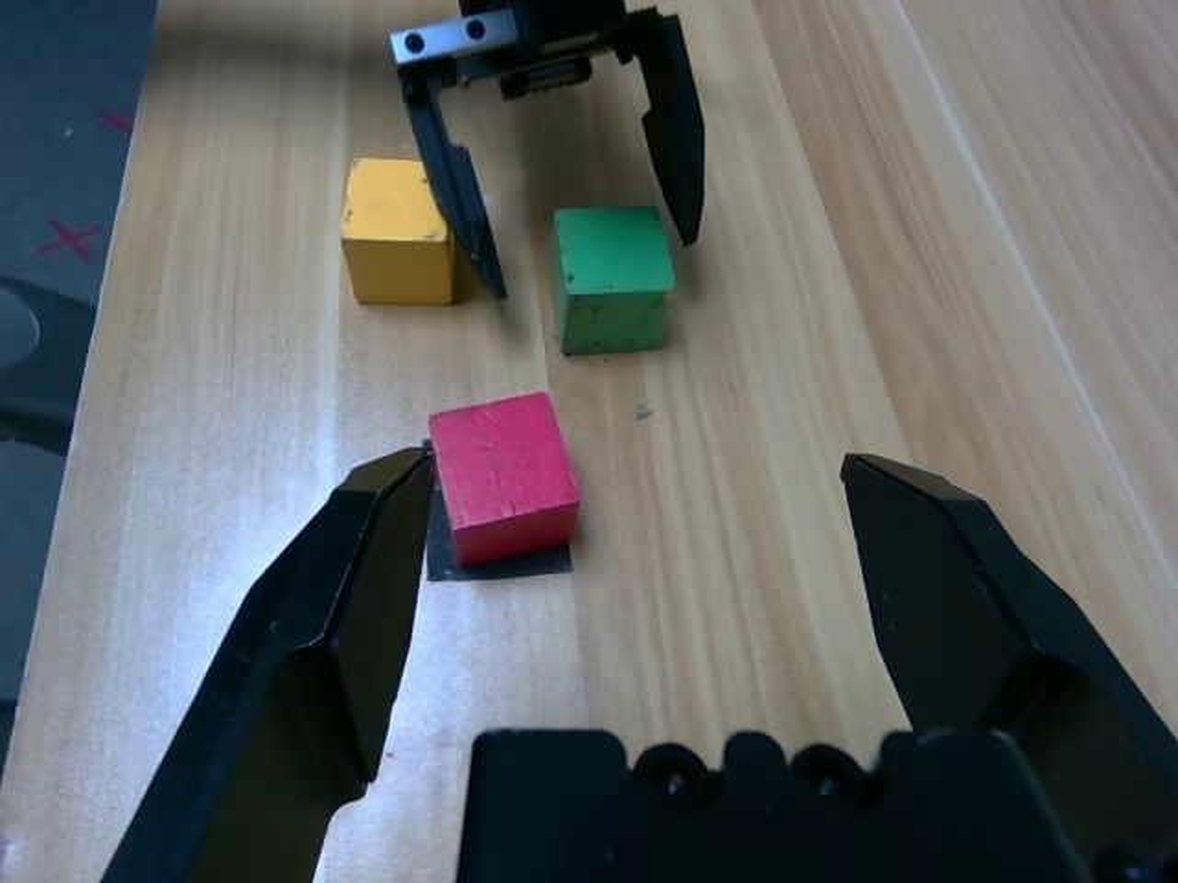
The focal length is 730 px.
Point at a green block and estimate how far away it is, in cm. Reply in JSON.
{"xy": [612, 276], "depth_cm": 27.2}
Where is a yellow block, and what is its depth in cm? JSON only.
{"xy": [398, 240], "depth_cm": 27.0}
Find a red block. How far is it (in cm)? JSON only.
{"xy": [505, 470], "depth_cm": 23.1}
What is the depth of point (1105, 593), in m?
0.261
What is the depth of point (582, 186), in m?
0.342
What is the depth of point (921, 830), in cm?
5.6
